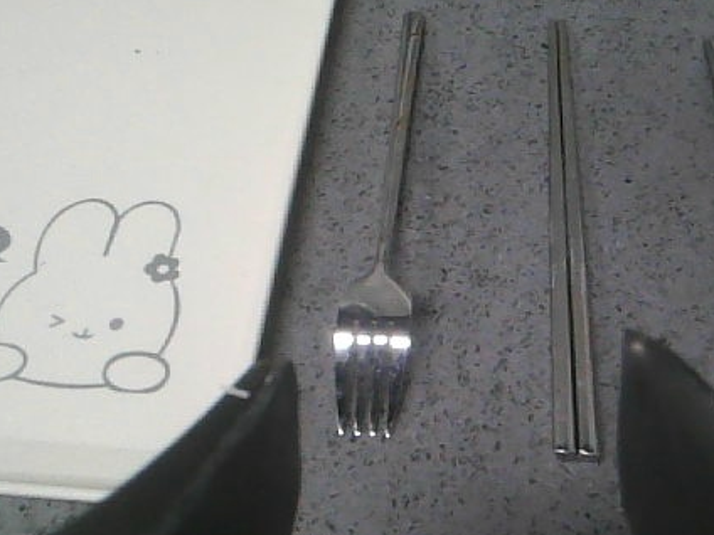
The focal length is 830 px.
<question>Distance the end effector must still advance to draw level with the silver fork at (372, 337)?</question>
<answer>13.9 centimeters</answer>
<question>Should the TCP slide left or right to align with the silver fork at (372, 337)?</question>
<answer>Left</answer>
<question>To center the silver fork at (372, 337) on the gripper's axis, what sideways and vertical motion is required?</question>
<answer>Left 2.9 centimeters, down 6.9 centimeters</answer>
